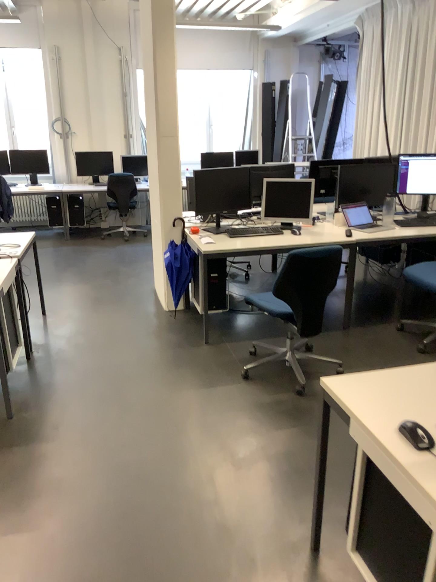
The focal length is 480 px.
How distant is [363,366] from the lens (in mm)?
3240

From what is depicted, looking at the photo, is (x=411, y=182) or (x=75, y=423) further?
(x=411, y=182)

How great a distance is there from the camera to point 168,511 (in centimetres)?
204

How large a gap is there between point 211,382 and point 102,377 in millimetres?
715

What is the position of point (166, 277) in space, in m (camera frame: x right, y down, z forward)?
(-0.44, -0.06, 4.18)

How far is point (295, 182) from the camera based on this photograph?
402 centimetres

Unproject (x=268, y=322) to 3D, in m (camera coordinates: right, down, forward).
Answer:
(0.41, 0.31, 3.92)

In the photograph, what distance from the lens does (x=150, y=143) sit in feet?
12.7

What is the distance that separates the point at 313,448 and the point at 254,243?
1.60m

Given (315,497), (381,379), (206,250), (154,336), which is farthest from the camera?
(154,336)

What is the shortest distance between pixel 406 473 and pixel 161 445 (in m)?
1.51

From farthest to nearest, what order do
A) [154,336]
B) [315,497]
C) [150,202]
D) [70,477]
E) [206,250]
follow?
[150,202]
[154,336]
[206,250]
[70,477]
[315,497]

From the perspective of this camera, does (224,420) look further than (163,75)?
No

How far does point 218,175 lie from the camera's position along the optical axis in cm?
396

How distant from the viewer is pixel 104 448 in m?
2.45

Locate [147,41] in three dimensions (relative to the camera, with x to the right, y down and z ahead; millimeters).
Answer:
(-530, -1858, 3680)

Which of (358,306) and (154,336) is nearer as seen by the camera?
(154,336)

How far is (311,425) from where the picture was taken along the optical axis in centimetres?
263

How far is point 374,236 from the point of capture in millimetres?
3746

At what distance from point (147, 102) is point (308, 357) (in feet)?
7.60

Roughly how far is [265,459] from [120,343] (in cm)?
168

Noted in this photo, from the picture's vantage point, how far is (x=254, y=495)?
6.95 feet

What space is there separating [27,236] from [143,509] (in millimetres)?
2497
